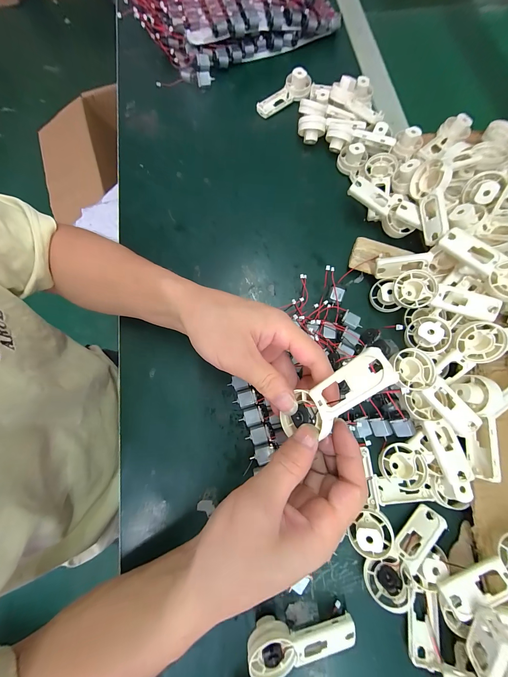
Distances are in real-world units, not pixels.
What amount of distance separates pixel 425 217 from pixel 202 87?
15.89 inches

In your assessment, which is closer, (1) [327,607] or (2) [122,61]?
(1) [327,607]

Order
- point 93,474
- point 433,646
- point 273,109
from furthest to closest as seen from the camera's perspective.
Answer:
point 273,109 → point 93,474 → point 433,646

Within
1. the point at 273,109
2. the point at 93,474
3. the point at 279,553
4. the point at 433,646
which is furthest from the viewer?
the point at 273,109

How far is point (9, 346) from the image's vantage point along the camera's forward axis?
0.731ft

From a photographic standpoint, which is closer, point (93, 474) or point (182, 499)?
point (182, 499)

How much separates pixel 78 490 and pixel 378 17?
95.7 centimetres

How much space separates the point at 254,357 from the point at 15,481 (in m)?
0.227

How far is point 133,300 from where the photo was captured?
0.239 metres

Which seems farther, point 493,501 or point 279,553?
point 493,501

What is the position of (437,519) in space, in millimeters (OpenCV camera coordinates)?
(173, 170, 241)

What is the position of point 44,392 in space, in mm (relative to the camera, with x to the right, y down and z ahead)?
(-201, 52, 246)

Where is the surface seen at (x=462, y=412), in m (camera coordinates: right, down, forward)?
(0.192, 0.069, 0.236)

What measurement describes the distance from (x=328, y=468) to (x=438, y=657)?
0.659ft

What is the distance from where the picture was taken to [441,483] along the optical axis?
254 mm

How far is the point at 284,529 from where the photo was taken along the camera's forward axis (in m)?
0.151

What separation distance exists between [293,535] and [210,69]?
61.2 centimetres

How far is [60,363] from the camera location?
0.969 ft

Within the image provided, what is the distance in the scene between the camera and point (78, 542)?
327 mm

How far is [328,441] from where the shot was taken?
18.9cm

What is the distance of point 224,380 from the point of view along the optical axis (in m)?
0.289

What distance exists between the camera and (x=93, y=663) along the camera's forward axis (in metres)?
0.167

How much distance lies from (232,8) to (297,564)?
2.203 feet
